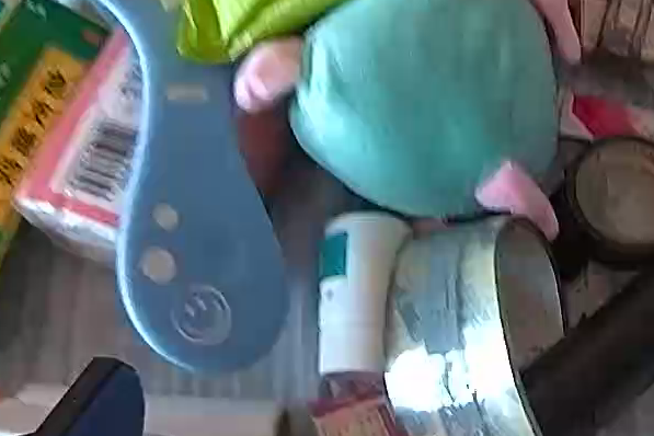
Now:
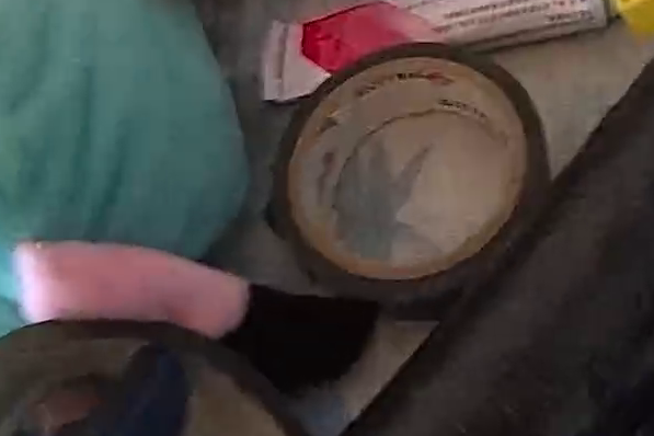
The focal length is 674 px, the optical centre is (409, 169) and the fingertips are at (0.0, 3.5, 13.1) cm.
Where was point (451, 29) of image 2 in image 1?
out of view
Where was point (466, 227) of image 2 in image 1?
[640, 232]
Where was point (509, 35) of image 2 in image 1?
out of view
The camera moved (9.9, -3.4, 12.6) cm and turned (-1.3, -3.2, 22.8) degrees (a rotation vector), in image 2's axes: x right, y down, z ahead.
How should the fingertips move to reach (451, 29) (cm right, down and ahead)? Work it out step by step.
Same point in image 1: out of view, so can't triangulate
Estimated depth ~ 13.8 cm
Right of the camera = (x - centre x) * depth / focal length = (451 - 409) * 13.8 / 674 = 0.9 cm
Down from the camera = (y - centre y) * depth / focal length = (29 - 169) * 13.8 / 674 = -2.9 cm
Offset = (right, down, depth) - fingertips = (0.9, -2.9, 13.8) - (0.0, 3.5, 13.1) = (0.9, -6.4, 0.7) cm
Between the fingers? no
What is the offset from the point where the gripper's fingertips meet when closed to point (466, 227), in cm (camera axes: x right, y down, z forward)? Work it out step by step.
Same point in image 1: (640, 232)
Lens distortion: too large to triangulate
Estimated depth ~ 12.0 cm
Right of the camera = (x - centre x) * depth / focal length = (466 - 409) * 12.0 / 674 = 1.0 cm
Down from the camera = (y - centre y) * depth / focal length = (227 - 169) * 12.0 / 674 = 1.0 cm
Offset = (right, down, depth) - fingertips = (1.0, 1.0, 12.0) - (0.0, 3.5, 13.1) = (1.0, -2.5, -1.1) cm
Between the fingers? no
